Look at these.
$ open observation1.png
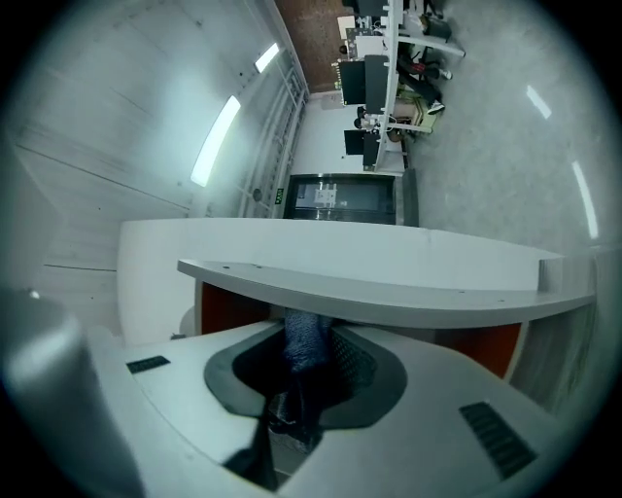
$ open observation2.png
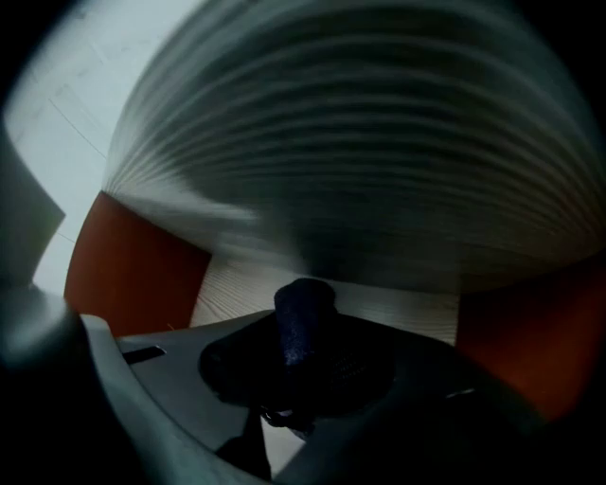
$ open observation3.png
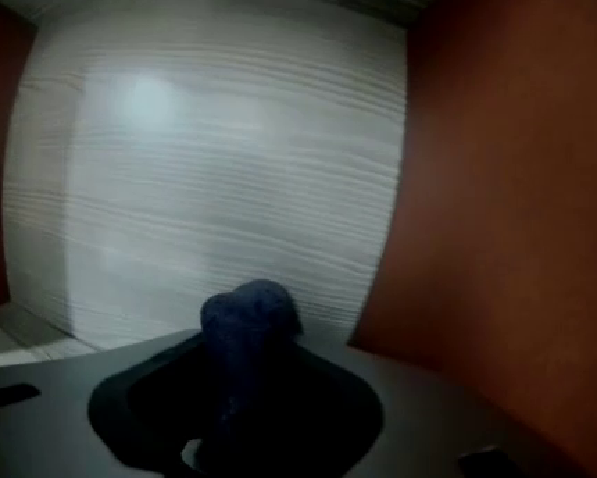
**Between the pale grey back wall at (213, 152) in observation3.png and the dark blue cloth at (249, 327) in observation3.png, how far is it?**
Around 3.4 in.

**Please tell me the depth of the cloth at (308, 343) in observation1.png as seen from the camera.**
Around 3.4 in.

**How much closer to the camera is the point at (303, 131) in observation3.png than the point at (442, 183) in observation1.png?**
55.9 in.

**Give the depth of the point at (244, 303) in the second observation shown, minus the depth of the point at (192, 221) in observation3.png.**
1.3 in.

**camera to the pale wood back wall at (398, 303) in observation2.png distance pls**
Around 3.8 in.

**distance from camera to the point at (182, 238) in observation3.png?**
Around 3.6 in.

